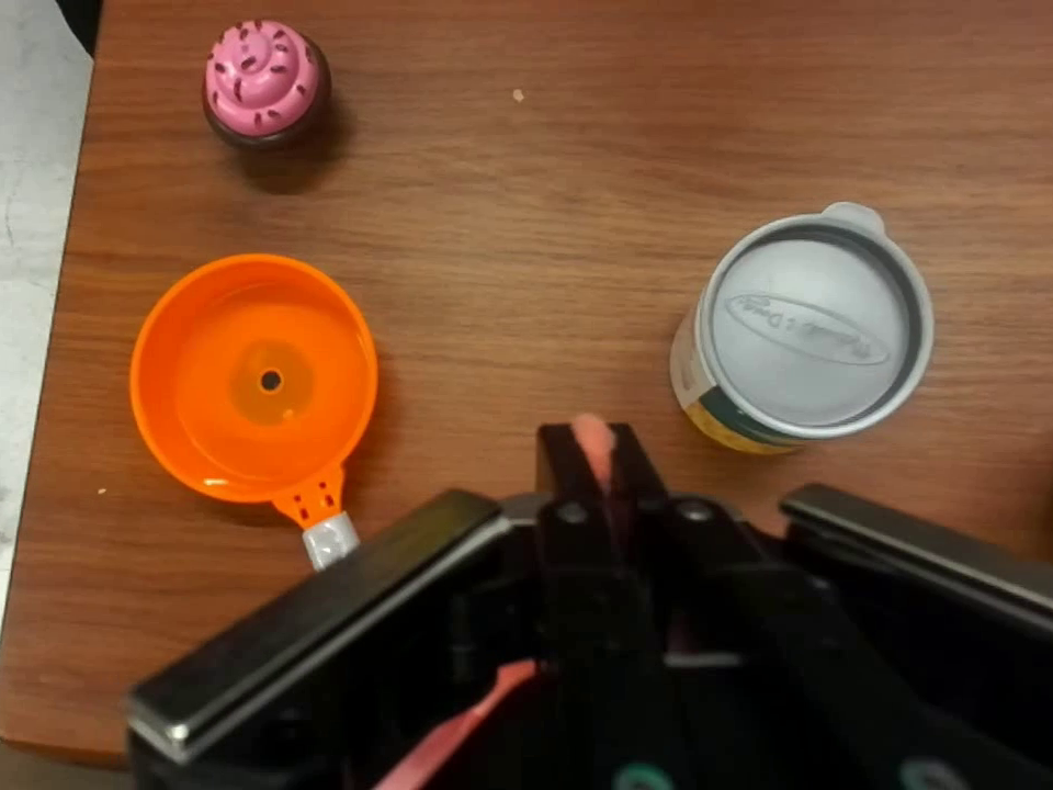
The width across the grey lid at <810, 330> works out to 2.6in.
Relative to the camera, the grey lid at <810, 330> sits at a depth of 9.6in.
